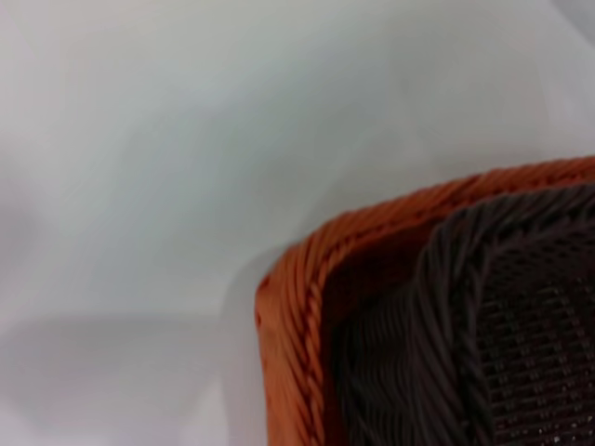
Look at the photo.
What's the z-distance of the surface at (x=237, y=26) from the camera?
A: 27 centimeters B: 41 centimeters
A
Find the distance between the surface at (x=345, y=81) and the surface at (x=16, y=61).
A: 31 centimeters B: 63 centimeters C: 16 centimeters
C
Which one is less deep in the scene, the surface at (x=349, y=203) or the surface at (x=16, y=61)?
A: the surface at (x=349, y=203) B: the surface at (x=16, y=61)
B
